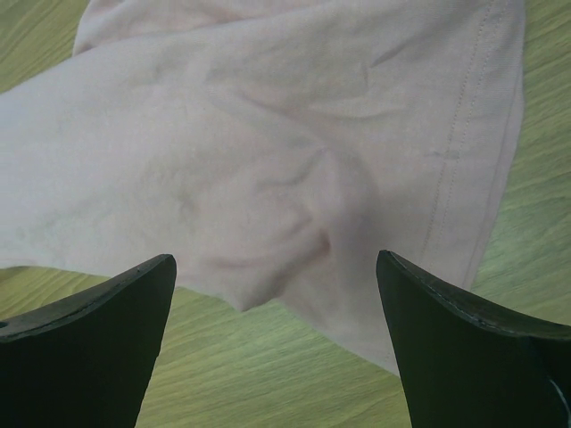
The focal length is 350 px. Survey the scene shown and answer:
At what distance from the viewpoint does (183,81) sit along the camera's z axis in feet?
0.76

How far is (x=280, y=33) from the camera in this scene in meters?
0.21

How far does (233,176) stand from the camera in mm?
230

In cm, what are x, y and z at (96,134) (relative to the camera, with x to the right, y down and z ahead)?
(-13.9, -6.0, 25.5)

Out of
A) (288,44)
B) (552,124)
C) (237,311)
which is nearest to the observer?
(552,124)

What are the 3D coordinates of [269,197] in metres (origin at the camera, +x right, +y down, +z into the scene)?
(-0.011, -0.012, 0.224)

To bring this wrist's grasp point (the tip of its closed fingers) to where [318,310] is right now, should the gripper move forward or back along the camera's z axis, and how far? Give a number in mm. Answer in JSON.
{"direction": "forward", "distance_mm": 75}

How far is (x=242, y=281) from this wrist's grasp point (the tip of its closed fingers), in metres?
0.09

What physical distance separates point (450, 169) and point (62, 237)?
0.28m

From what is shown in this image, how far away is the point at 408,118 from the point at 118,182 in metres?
0.20

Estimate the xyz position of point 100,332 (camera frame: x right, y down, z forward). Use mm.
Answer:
(-49, 30, 91)

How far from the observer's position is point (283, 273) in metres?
0.23

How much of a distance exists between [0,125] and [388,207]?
30.4 centimetres

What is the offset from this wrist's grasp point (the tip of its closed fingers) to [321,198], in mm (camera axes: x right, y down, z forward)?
(26, -30, 66)

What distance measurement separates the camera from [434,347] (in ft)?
0.31

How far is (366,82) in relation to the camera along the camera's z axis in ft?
0.66

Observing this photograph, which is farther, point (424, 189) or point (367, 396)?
point (367, 396)

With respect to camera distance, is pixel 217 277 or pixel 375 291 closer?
pixel 375 291

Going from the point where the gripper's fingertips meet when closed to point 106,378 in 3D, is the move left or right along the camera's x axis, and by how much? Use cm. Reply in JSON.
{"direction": "left", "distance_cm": 4.3}

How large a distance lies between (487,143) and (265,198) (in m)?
0.13

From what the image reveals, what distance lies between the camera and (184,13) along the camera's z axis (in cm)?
22.6

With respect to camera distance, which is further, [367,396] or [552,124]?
[367,396]

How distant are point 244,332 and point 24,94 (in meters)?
0.24

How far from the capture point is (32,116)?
0.27m

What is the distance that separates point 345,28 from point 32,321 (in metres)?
0.20

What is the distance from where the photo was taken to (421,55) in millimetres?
192

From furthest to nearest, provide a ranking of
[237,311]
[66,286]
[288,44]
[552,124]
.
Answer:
[66,286] > [237,311] > [288,44] > [552,124]
